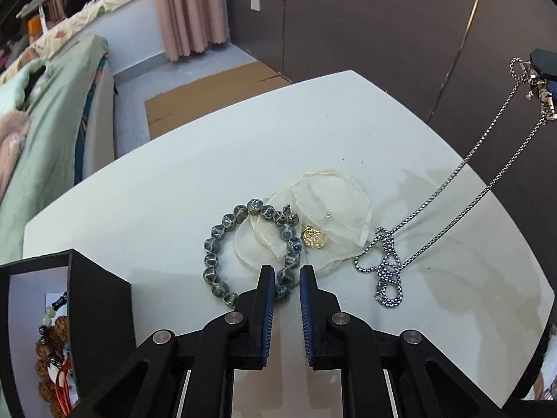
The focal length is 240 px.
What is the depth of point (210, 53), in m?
1.264
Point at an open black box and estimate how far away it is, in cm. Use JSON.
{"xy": [92, 290], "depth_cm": 8.6}
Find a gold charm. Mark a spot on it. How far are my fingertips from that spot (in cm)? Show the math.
Where the fingertips would meet: at (285, 272), depth: about 13.1 cm
Gold charm: at (313, 238), depth: about 14.6 cm
Ahead = object depth - fingertip depth = 14.6 - 13.1 = 1.5 cm
Right of the fingertips: about 1.8 cm
Down from the fingertips: about -1.8 cm
Distance = sqrt(ahead^2 + right^2 + down^2) = sqrt(1.5^2 + 1.8^2 + (-1.8)^2) = 3.0 cm
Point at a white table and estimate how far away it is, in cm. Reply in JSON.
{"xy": [149, 194], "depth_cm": 16.4}
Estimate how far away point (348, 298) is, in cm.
13.1
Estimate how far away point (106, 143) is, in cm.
59.7
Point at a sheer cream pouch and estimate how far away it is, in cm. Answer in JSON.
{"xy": [330, 209], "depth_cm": 15.7}
